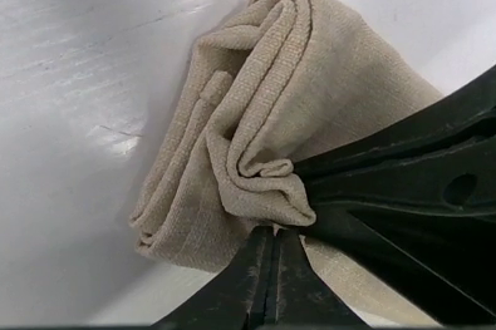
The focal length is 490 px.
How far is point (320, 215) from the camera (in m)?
0.149
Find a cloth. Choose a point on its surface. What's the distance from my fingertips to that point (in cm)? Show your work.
Where the fingertips would meet: at (275, 236), depth ≈ 14.9 cm
Cloth: at (295, 78), depth ≈ 14.1 cm
Forward = object depth - fingertip depth = 14.1 - 14.9 = -0.8 cm
Right of the fingertips ≈ 0.6 cm
Down from the fingertips ≈ -4.6 cm
Total distance = sqrt(forward^2 + right^2 + down^2) = sqrt((-0.8)^2 + 0.6^2 + (-4.6)^2) = 4.7 cm
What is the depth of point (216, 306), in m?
0.086
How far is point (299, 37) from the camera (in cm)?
14.1
